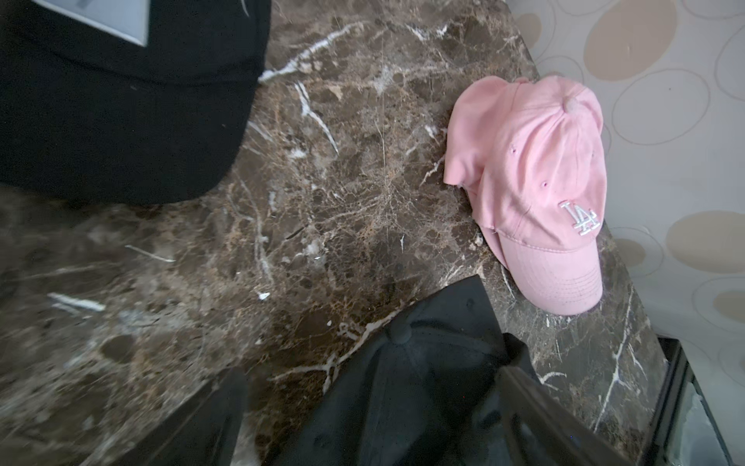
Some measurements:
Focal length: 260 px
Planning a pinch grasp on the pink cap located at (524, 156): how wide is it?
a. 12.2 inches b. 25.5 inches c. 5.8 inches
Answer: c.
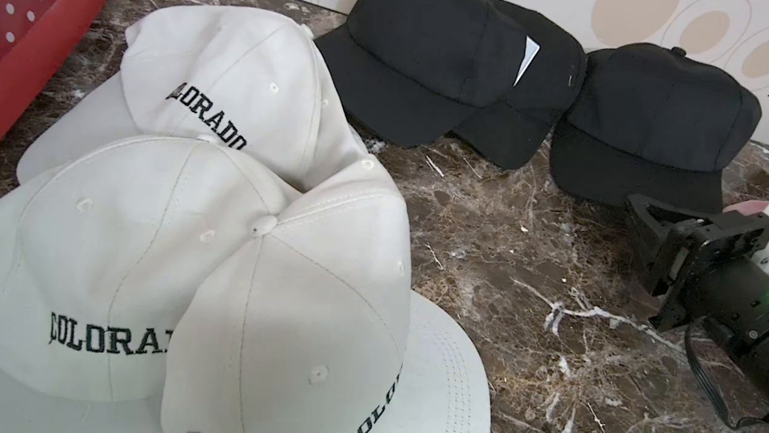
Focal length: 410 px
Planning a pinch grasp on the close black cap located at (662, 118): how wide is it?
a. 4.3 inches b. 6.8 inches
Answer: b.
